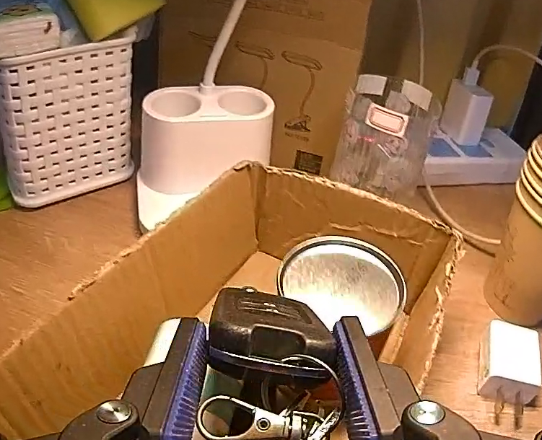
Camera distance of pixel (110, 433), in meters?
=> 0.073 metres.
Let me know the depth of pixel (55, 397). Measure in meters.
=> 0.157 metres.
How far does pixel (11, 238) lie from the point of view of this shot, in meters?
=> 0.268 metres.
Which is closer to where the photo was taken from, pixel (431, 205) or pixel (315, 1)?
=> Pixel (315, 1).
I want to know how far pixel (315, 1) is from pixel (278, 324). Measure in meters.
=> 0.224 metres.
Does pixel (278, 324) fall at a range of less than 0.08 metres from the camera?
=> No.
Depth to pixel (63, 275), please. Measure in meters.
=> 0.253 metres.
